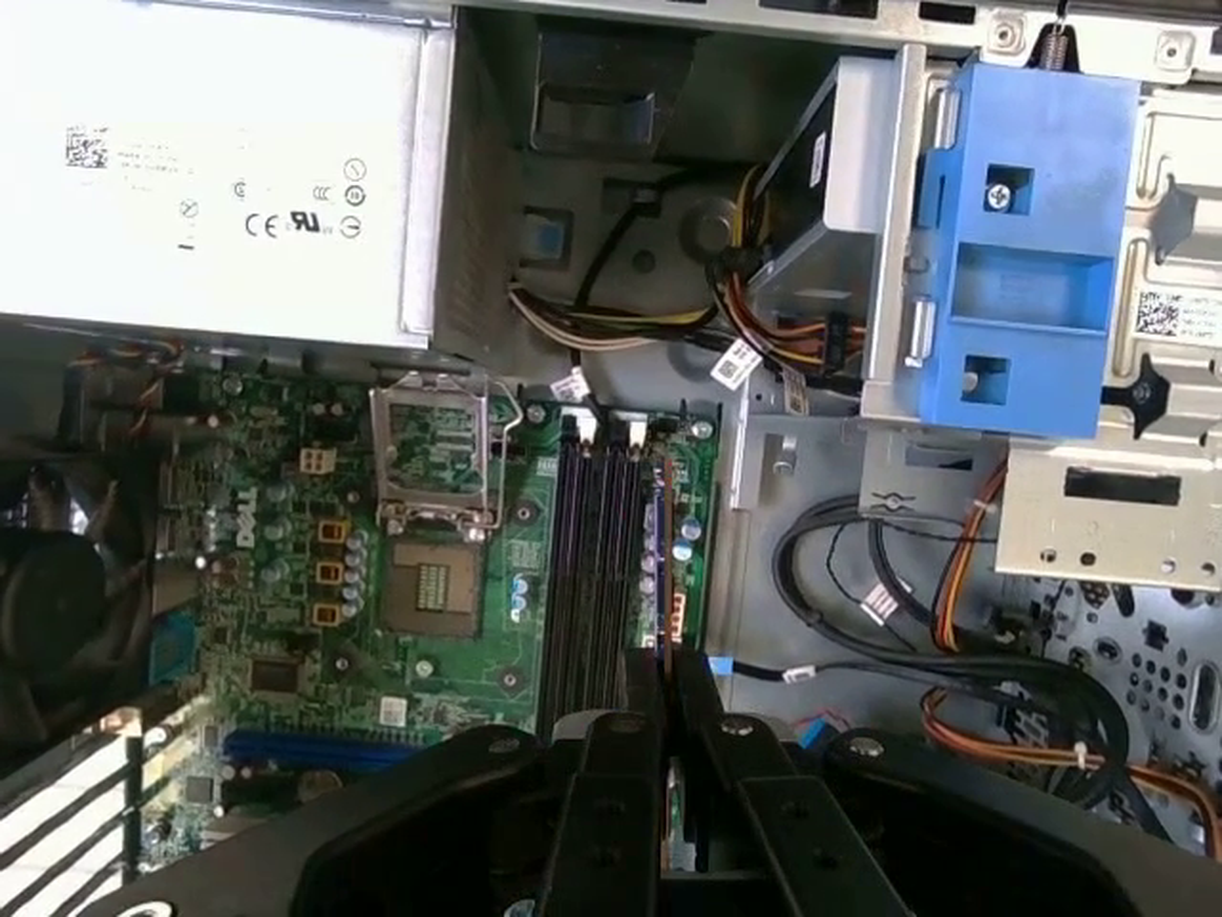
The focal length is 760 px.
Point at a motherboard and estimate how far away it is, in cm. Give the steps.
Position in the image: (388, 543)
Endpoints: (167, 617), (699, 640)
Size in pixels = √((699 − 167)² + (640 − 617)²) = 532 px
Real size ≈ 23.4 cm
Depth = focal length × real size ÷ size in pixels = 760 × 23.4 ÷ 532 = 33.4 cm
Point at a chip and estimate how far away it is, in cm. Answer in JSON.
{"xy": [273, 677], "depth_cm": 33.4}
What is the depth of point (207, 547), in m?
0.33
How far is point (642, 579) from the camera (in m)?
0.32
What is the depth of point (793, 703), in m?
0.35
